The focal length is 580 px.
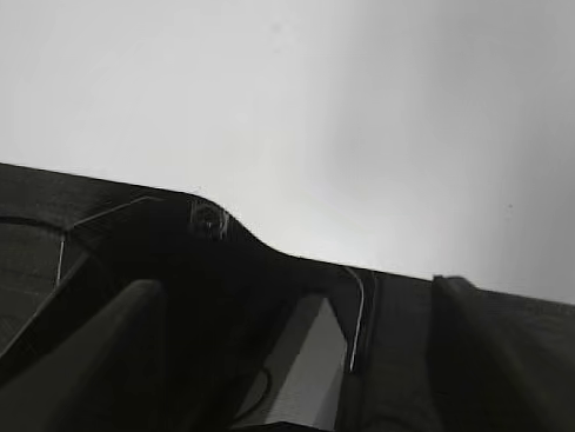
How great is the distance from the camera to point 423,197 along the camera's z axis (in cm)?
28.7

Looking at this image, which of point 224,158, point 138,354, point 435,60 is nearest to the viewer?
point 138,354

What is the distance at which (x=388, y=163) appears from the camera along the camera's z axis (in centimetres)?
28.8

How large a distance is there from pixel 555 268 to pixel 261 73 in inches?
6.87

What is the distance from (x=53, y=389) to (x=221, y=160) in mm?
230

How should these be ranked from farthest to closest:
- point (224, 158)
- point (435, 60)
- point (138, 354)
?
point (224, 158) → point (435, 60) → point (138, 354)

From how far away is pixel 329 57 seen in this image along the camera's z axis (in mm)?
285

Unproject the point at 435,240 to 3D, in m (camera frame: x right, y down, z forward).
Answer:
(0.075, 0.012, 0.289)

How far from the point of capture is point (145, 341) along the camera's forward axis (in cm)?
10.9

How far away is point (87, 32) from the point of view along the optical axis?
1.015ft

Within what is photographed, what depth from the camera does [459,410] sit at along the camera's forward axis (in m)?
0.103

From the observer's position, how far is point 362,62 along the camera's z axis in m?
0.283

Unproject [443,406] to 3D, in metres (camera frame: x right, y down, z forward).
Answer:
(0.030, 0.036, 0.111)

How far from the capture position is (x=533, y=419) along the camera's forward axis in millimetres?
73

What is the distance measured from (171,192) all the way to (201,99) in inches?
2.15

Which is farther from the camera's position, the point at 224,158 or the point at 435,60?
the point at 224,158

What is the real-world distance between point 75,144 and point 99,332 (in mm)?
247

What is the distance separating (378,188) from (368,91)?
0.161 feet

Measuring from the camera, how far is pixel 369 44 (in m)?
0.280

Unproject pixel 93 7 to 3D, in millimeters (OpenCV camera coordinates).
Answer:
(-102, -110, 306)

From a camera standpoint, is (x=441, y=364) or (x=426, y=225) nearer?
(x=441, y=364)
